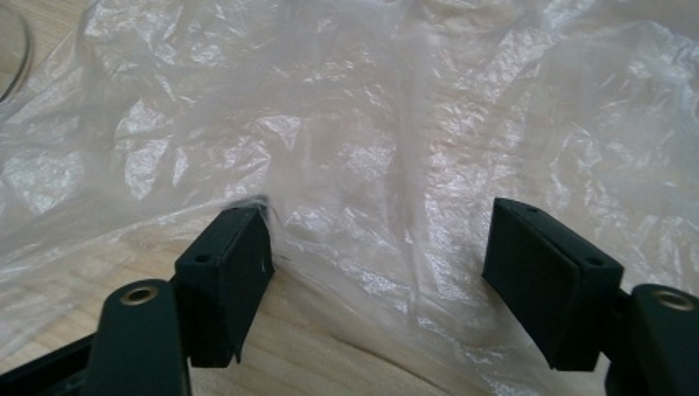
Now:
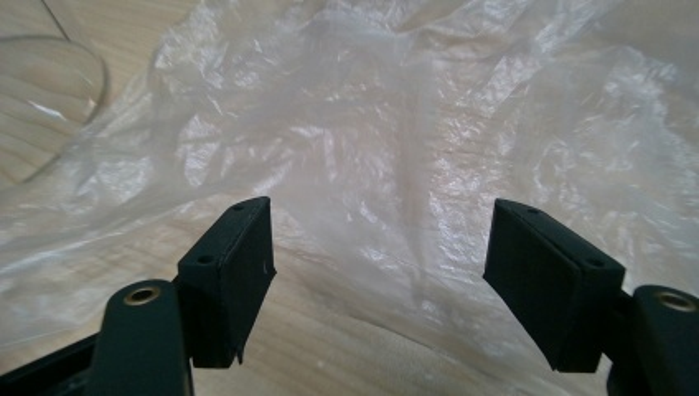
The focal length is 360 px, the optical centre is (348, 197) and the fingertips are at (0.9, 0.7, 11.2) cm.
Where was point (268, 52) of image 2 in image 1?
[233, 19]
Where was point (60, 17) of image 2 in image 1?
out of view
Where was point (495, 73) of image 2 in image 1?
[500, 50]
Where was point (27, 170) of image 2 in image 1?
out of view
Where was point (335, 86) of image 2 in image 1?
[315, 64]
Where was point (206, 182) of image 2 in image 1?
[154, 190]
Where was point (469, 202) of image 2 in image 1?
[472, 204]
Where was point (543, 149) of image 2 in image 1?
[562, 139]
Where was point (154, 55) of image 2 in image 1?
[83, 18]
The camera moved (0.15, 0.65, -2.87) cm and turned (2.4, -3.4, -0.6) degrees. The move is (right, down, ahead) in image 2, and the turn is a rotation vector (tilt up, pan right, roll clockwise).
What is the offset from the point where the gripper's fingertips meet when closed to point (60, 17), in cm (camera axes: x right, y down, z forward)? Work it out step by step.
Same point in image 1: out of view, so can't triangulate
Depth: about 23.2 cm
Right of the camera: about -18.8 cm
Down from the camera: about -11.7 cm
From the fingertips = (right, down, depth) - fingertips = (-18.8, -11.7, 23.2) - (0.9, 0.7, 11.2) = (-19.7, -12.4, 12.0) cm
If I closed now, would that point be between the fingertips? no
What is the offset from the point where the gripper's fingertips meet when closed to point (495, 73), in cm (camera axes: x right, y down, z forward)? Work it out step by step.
Same point in image 1: (500, 50)
Lens distortion: small
Corrected for the turn = (500, 50) rotated by (-2.4, 3.4, 0.6) degrees = (525, 65)
Parallax in x = 525 - 495 = 30 px
Pixels from centre = 525 - 348 = 177 px
Depth = (focal length * move right - pixels from centre * move ahead) / parallax = (360 * 0.15 - 177 * (-2.87)) / 30 = (54 - (-507.99)) / 30 = 561.99 / 30 = 18.7 cm
Right of the camera = (x - centre x) * depth / focal length = (495 - 348) * 18.7 / 360 = 7.6 cm
Down from the camera = (y - centre y) * depth / focal length = (73 - 197) * 18.7 / 360 = -6.4 cm
From the fingertips = (right, down, depth) - fingertips = (7.6, -6.4, 18.7) - (0.9, 0.7, 11.2) = (6.7, -7.1, 7.5) cm
If I closed now, would that point be between the fingertips? no
